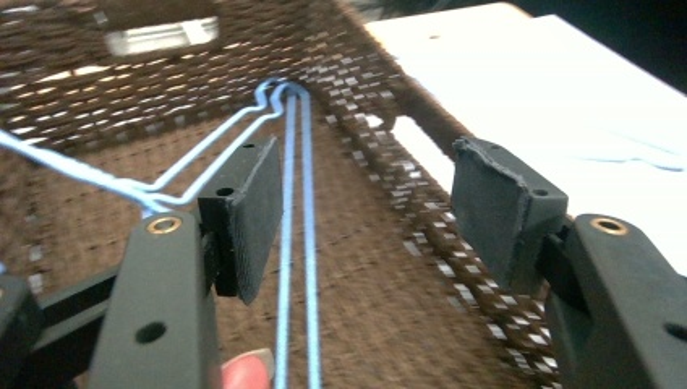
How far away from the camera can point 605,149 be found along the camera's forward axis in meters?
0.409

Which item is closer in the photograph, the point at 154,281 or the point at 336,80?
the point at 154,281

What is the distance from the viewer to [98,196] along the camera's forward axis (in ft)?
0.860

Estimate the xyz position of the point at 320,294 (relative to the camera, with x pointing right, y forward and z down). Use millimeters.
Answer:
(-15, 245, 70)

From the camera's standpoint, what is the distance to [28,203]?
24.5 centimetres

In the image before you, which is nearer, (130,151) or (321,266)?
(321,266)

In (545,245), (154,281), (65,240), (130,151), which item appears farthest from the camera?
(130,151)

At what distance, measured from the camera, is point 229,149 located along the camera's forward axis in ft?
1.024

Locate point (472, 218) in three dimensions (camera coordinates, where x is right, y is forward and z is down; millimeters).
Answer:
(39, 106, 7)

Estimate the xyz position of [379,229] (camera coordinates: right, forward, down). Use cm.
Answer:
(3.1, 28.7, 2.9)

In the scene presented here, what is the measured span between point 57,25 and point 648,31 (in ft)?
3.063

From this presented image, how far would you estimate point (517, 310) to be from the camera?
0.706 feet

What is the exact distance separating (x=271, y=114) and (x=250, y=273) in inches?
11.11

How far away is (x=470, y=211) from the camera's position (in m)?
0.106

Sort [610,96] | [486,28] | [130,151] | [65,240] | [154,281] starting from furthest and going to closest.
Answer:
[486,28] → [610,96] → [130,151] → [65,240] → [154,281]

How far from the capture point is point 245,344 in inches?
8.57

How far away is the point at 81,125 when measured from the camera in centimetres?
28.2

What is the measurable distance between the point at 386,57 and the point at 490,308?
18.9cm

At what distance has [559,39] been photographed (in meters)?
0.579

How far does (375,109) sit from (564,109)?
1.033 ft

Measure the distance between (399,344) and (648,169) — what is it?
37.7 centimetres

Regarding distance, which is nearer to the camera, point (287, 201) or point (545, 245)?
point (545, 245)

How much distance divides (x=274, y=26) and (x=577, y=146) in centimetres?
36.0
